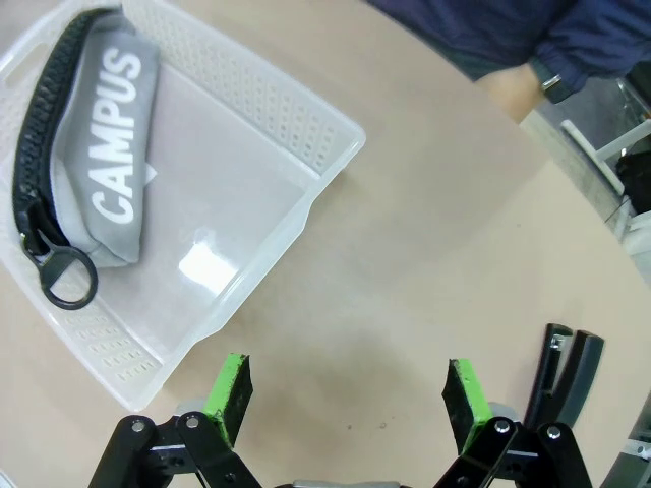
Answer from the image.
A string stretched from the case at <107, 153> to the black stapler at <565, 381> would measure 0.406 meters.
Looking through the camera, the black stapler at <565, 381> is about 0.245 meters away.
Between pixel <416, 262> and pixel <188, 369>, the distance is 0.194 meters.
